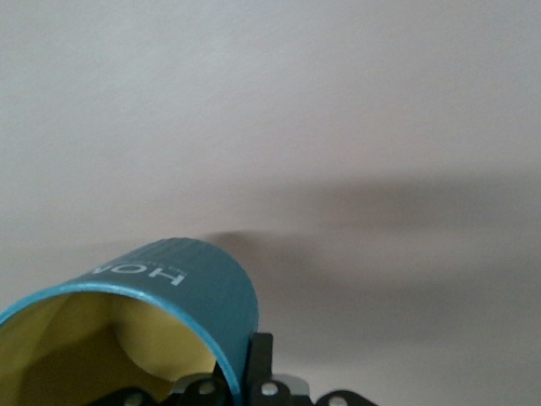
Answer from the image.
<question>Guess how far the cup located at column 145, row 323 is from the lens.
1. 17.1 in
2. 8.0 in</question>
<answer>2.</answer>
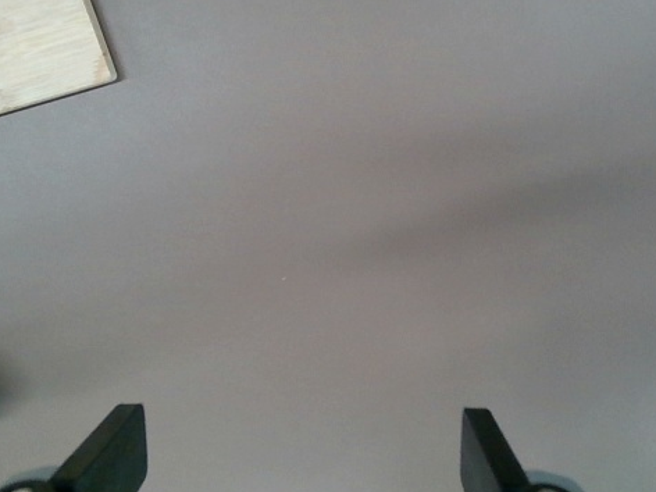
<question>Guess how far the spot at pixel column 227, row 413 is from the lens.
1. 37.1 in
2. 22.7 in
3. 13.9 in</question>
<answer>2.</answer>
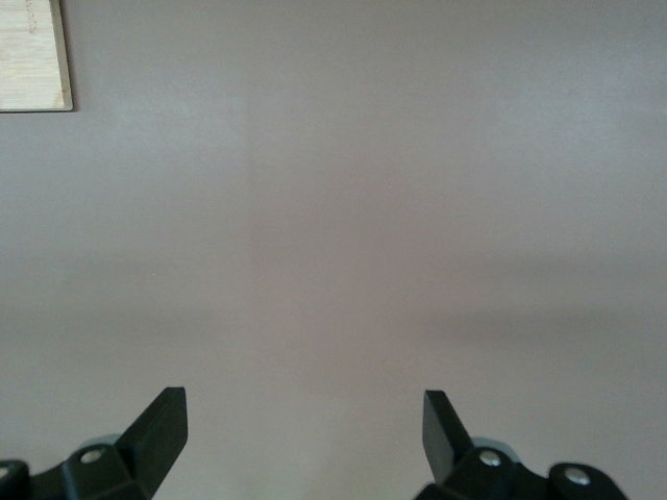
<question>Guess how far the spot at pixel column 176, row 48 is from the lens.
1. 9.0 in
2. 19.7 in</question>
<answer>2.</answer>
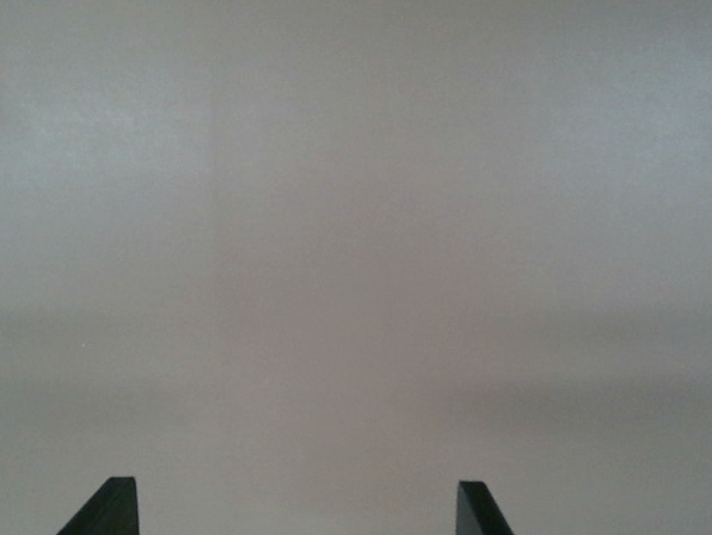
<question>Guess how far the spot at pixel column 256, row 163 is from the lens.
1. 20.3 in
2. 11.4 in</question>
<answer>1.</answer>
